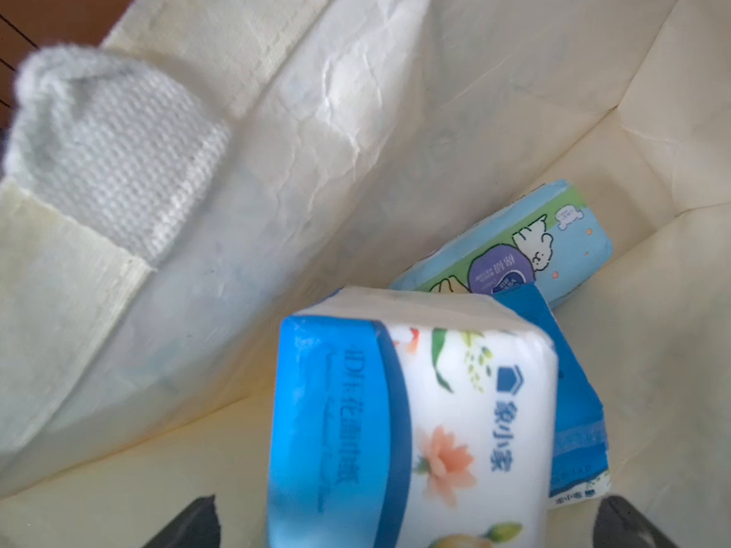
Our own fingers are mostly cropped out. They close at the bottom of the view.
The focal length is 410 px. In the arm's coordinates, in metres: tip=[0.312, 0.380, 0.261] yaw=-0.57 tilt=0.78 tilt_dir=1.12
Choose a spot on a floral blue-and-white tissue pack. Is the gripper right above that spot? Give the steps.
Floral blue-and-white tissue pack: at (407, 466)
Spot straight below the gripper: (411, 521)
Error right in the picture ≈ 0.000 m
Error up in the picture ≈ 0.012 m
Picture right, in the arm's axes = (cos(yaw), sin(yaw)) = (cos(-0.57), sin(-0.57)) = (0.842, -0.540)
Picture up, in the arm's axes = (-sin(yaw), cos(yaw)) = (0.540, 0.842)
Move = error right * picture right + error up * picture up = 0.000 * (0.842, -0.540) + 0.012 * (0.540, 0.842) = (0.006, 0.010) m
New position = tip + move = (0.312, 0.380) + (0.006, 0.010) = (0.318, 0.390) m
Distance to move = sqrt(0.006^2 + 0.010^2) = 0.012 m
Lined up (within 0.02 m)? 0.012 < 0.02, so yes
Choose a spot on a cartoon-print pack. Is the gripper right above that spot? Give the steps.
Cartoon-print pack: at (520, 251)
Spot straight below the gripper: (411, 521)
Error right in the picture ≈ 0.054 m
Error up in the picture ≈ 0.124 m
Picture right, in the arm's axes = (cos(yaw), sin(yaw)) = (cos(-0.57), sin(-0.57)) = (0.842, -0.540)
Picture up, in the arm's axes = (-sin(yaw), cos(yaw)) = (0.540, 0.842)
Move = error right * picture right + error up * picture up = 0.054 * (0.842, -0.540) + 0.124 * (0.540, 0.842) = (0.112, 0.075) m
New position = tip + move = (0.312, 0.380) + (0.112, 0.075) = (0.424, 0.455) m
Distance to move = sqrt(0.112^2 + 0.075^2) = 0.135 m
Lined up (within 0.02 m)? 0.135 >= 0.02, so no
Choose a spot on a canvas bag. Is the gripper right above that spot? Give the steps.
Canvas bag: at (727, 115)
Spot straight below the gripper: (411, 521)
Error right in the picture ≈ 0.176 m
Error up in the picture ≈ 0.187 m
Picture right, in the arm's axes = (cos(yaw), sin(yaw)) = (cos(-0.57), sin(-0.57)) = (0.842, -0.540)
Picture up, in the arm's axes = (-sin(yaw), cos(yaw)) = (0.540, 0.842)
Move = error right * picture right + error up * picture up = 0.176 * (0.842, -0.540) + 0.187 * (0.540, 0.842) = (0.249, 0.062) m
New position = tip + move = (0.312, 0.380) + (0.249, 0.062) = (0.561, 0.442) m
Distance to move = sqrt(0.249^2 + 0.062^2) = 0.257 m
Lined up (within 0.02 m)? 0.257 >= 0.02, so no
